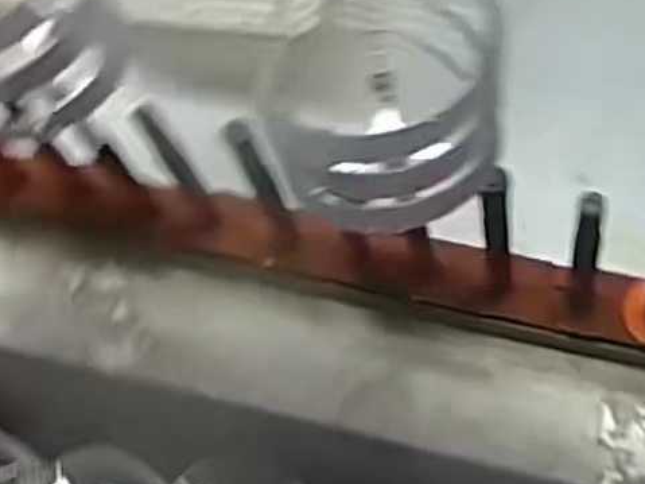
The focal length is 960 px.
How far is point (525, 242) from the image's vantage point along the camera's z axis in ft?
2.248

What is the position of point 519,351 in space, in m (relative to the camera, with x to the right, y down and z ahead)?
(0.132, 0.073, 0.634)

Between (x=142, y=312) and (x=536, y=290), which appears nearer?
(x=536, y=290)

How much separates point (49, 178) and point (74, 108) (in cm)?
19.5

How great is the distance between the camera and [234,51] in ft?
2.522

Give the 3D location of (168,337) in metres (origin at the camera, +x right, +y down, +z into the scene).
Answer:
(-0.106, 0.067, 0.688)

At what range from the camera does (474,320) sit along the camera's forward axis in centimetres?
64.3

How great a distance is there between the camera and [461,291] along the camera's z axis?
2.048 feet

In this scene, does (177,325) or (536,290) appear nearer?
(536,290)

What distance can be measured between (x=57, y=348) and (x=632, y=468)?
40.2 centimetres

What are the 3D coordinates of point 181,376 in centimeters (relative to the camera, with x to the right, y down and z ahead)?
(-9.4, 9.1, 66.5)

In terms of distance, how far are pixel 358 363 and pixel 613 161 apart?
23.8 cm

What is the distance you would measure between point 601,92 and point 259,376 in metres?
0.333

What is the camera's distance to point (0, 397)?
81.3 centimetres

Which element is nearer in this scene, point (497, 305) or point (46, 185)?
point (497, 305)

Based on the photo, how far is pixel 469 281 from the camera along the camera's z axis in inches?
24.33

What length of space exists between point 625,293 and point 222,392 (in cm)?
27.1

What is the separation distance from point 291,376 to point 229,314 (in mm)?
69

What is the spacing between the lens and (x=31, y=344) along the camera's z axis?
71.1 cm

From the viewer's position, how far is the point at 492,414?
2.020 ft

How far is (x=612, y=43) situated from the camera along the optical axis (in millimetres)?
739
